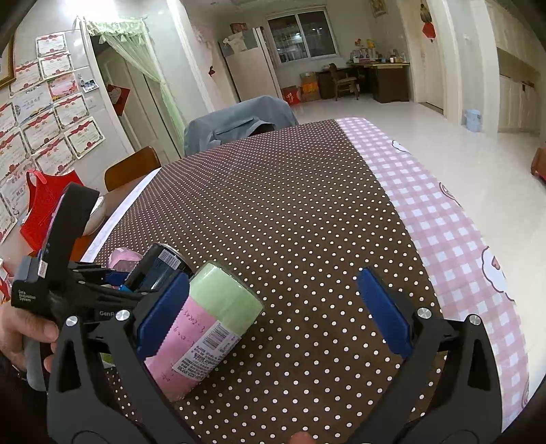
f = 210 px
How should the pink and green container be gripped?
Close the jaws gently around its sides and lift it slowly so it doesn't get crushed or slip.
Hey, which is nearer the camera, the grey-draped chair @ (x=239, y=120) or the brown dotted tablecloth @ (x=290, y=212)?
The brown dotted tablecloth.
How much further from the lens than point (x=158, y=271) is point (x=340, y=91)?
Roughly 316.6 cm.
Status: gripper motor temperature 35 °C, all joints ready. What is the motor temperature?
The gripper motor temperature is 35 °C.
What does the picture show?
A hand-held gripper with blue-lined fingers is at a table with a dotted cloth, next to a pink and green container, in a room with papers on the wall.
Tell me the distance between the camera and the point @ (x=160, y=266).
Roughly 18.6 cm.
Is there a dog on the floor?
No, there's no dog in view.
